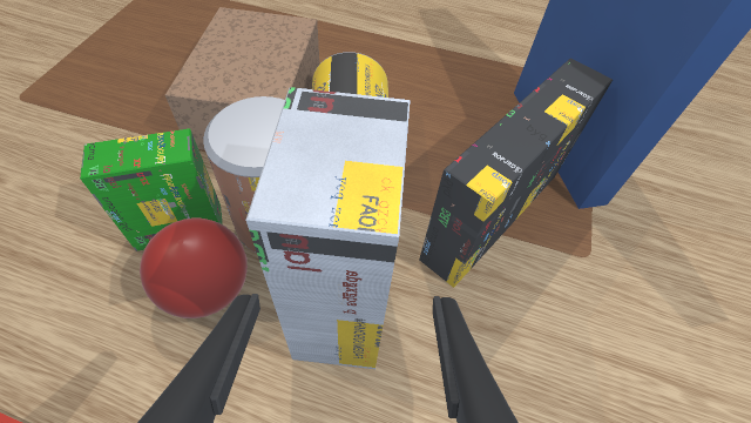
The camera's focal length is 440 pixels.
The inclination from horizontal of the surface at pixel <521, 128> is 0°.
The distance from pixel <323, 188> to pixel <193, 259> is 14.6 cm.
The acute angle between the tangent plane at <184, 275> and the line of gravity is 53°.
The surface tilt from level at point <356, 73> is 8°.
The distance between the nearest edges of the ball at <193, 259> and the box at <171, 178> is 1.2 cm.
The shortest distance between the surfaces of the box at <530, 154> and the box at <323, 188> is 3.1 cm.
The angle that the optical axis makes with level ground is 55°.
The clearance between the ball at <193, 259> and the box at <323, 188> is 4.1 cm.
